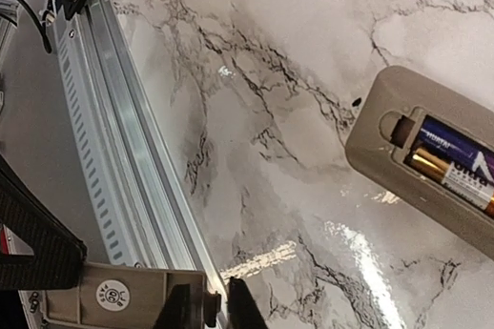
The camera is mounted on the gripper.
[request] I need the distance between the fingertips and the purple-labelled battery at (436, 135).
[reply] ~10.0 centimetres
